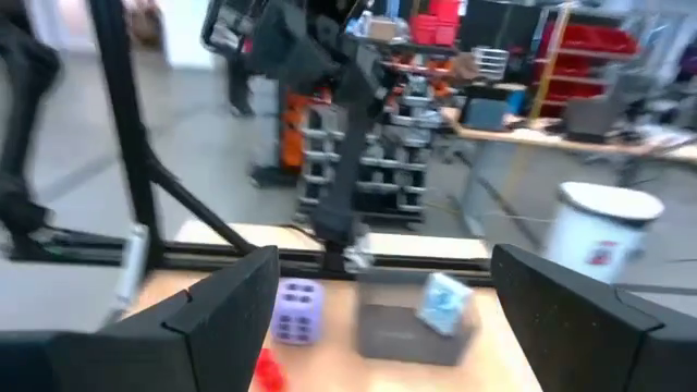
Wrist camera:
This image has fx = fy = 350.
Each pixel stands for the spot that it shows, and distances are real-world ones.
A straight line from point (x=613, y=221) to point (x=184, y=269) would be 2.00 m long.
Taking depth into account, point (x=652, y=209) and point (x=479, y=40) are 2.92 m apart.
Looking at point (x=184, y=269) and point (x=520, y=243), what sits nearer the lens is point (x=184, y=269).
Of point (x=538, y=126) and point (x=613, y=221), the one in front from the camera's view is point (x=613, y=221).
As for point (x=652, y=209) and point (x=178, y=369), the farther away is point (x=652, y=209).
The camera's distance to point (x=479, y=40) comes out to 4.06 m.
